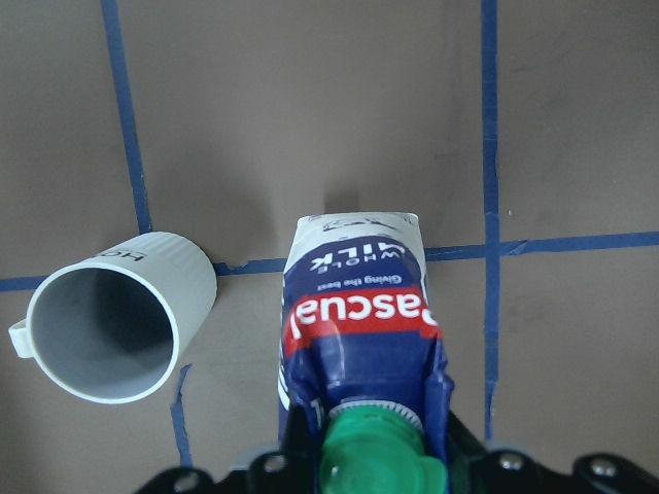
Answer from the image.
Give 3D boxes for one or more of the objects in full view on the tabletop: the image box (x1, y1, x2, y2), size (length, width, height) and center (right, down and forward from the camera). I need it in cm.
1. white mug: [9, 232, 217, 403]; [8.4, 8.1, 9.8]; [-12.2, 3.5, 30.3] cm

